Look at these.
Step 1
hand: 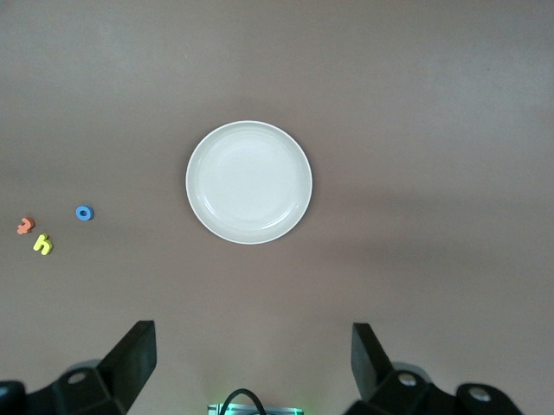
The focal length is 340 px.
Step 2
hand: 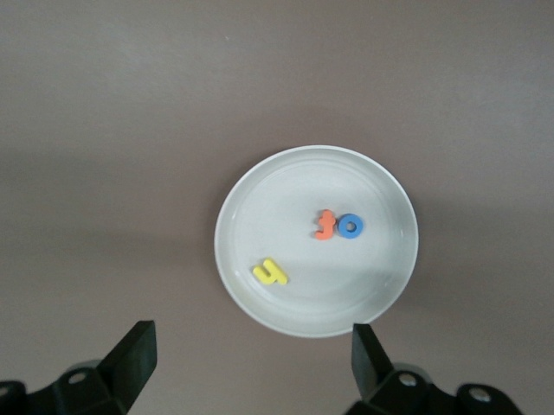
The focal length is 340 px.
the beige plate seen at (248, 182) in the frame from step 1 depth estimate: 22 in.
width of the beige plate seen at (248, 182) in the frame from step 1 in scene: 8 in.
